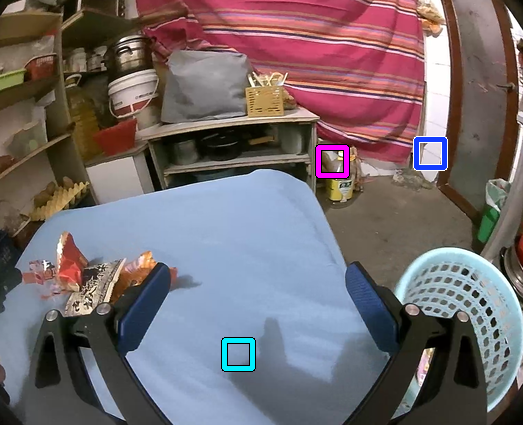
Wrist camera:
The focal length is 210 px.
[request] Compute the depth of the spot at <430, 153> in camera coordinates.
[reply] About 1.273 m from the camera.
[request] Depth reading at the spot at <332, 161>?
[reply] It's about 1.153 m away.
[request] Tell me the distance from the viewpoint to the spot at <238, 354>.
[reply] Looks like 0.171 m.
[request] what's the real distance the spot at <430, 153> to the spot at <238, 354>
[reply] roughly 1.873 m
